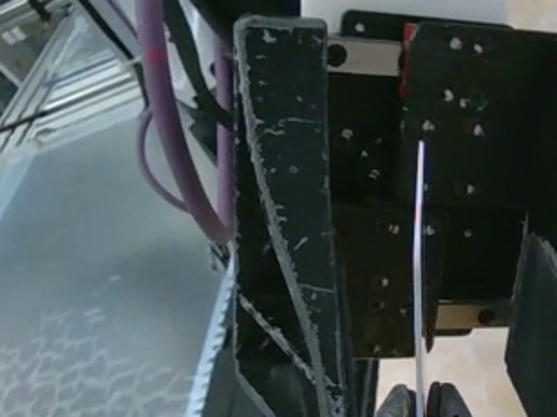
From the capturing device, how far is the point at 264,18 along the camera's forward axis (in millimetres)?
194

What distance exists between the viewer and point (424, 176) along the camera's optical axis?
215 millimetres

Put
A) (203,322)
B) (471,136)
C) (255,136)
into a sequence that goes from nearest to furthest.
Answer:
(255,136)
(471,136)
(203,322)

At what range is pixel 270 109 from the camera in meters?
0.19

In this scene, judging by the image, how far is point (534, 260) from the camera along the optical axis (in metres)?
0.20

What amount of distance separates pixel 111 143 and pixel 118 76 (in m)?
0.17

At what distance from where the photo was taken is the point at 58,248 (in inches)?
31.71

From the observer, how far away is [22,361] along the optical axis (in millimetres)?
698

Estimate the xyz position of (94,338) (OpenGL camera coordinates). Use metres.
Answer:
(-0.143, -0.106, -0.662)

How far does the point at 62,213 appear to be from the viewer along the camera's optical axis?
857 millimetres

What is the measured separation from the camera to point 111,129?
0.94 metres

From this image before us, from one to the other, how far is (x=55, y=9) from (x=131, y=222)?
0.82 meters

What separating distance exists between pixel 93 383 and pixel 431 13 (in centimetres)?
48.2

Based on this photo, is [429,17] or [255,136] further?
[429,17]

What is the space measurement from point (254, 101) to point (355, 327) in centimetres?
7.4

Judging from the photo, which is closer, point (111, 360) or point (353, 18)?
point (353, 18)

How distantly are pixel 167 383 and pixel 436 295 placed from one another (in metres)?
0.38

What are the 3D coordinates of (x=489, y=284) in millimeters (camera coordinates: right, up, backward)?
(64, -23, -231)

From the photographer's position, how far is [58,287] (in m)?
0.75

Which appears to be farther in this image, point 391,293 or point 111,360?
point 111,360

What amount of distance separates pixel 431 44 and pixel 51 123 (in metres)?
0.91

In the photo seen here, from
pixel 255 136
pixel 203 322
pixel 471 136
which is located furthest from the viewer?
pixel 203 322

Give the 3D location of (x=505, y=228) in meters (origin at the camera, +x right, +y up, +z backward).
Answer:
(0.067, -0.005, -0.226)
